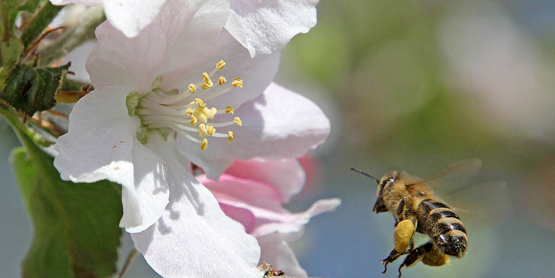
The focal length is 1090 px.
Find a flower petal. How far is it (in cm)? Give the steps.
Position in the image: (264, 131)
Edges: (190, 158), (321, 111)
Span in pixels = sqrt((321 - 190)^2 + (158 - 111)^2) = 139 px
True span: about 1.7 cm
Distance = focal length * true span / span in pixels = 1090 * 1.7 / 139 = 13.3 cm
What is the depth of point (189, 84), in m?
0.12
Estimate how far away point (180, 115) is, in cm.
12.5
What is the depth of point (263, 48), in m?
0.12
